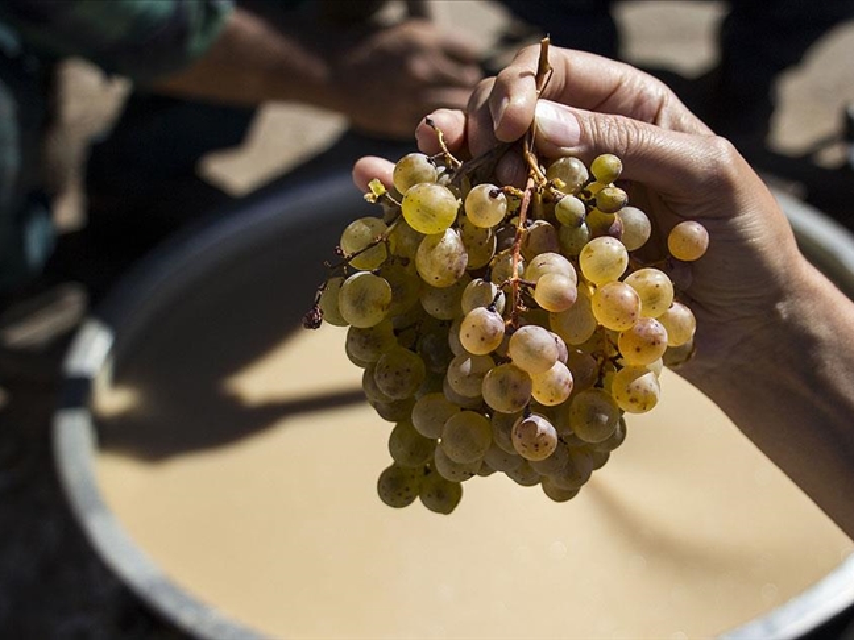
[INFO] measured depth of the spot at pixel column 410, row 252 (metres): 0.547
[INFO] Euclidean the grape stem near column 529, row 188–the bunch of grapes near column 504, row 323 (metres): 0.048
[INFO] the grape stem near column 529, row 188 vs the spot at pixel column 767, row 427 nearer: grape stem near column 529, row 188
